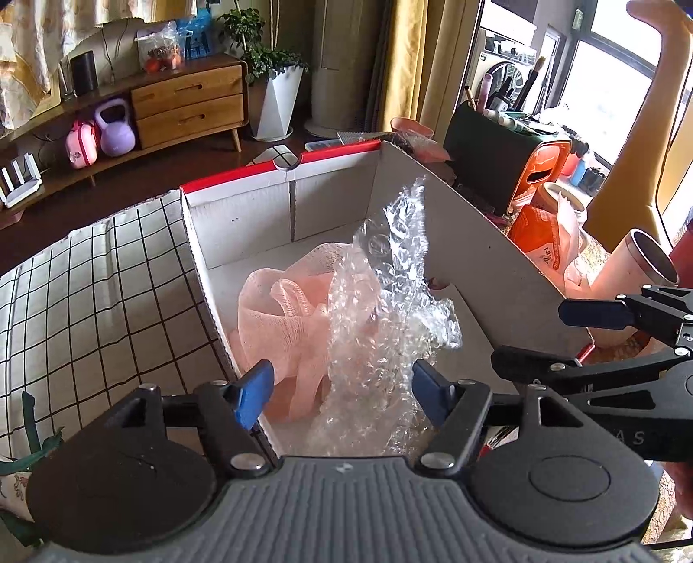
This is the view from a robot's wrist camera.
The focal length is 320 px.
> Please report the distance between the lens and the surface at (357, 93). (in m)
1.393
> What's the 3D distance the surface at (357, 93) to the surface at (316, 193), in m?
1.391
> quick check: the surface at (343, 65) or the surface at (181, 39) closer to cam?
surface at (181, 39)
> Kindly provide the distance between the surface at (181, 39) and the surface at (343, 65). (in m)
0.765
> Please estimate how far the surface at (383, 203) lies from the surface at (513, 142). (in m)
0.196
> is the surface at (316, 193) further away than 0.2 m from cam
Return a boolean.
true
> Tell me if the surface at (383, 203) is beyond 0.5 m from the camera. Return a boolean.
false
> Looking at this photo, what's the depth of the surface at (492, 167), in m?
0.380
